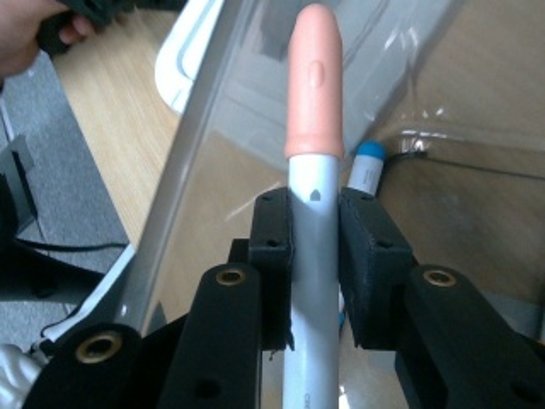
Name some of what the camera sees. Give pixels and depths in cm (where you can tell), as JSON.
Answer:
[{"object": "clear bin", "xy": [198, 171]}, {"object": "white marker", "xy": [312, 256], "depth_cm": 9.4}, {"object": "pink cap", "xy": [314, 80], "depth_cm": 10.0}]

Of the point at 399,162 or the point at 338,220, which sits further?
the point at 399,162

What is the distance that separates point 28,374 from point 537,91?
14.92 inches

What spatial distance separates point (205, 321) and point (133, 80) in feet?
0.910

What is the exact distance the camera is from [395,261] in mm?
75

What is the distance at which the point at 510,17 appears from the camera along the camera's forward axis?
0.196 meters

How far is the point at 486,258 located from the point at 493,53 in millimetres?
109

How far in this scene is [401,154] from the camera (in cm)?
20.3

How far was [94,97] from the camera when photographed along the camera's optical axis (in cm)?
30.6

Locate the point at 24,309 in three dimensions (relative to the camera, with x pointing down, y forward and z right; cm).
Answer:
(33.4, 118.1, -78.9)

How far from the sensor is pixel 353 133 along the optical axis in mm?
208

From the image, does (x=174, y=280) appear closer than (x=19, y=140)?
Yes

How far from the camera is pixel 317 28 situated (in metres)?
0.102

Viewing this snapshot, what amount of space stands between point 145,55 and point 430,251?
0.253 m

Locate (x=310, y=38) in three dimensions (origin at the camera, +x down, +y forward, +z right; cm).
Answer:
(-4.6, 10.2, 1.1)

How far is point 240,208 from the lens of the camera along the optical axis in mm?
233

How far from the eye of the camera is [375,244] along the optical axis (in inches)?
2.99

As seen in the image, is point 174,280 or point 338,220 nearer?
point 338,220
